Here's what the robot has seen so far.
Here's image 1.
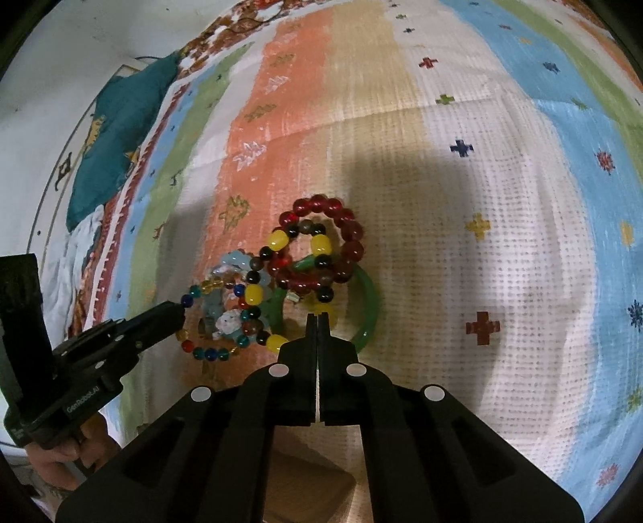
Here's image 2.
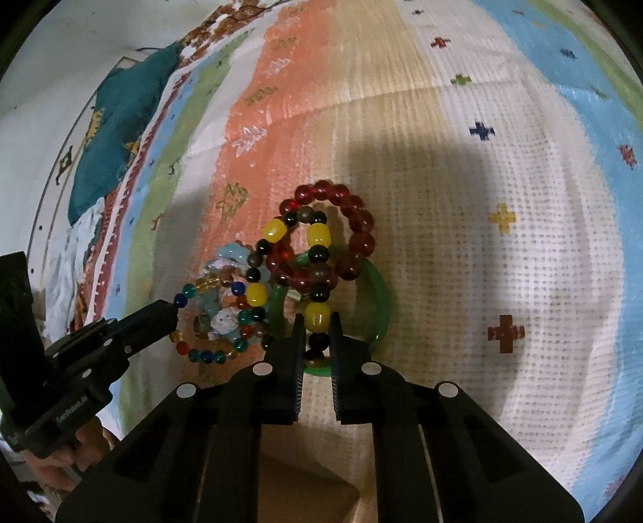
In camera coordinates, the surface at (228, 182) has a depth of 0.205 meters.
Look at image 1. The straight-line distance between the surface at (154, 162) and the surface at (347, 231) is 0.450 meters.
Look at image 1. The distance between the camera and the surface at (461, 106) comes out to 0.142 meters.
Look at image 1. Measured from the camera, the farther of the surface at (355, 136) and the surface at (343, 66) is the surface at (343, 66).
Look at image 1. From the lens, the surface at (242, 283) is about 0.178 meters away.
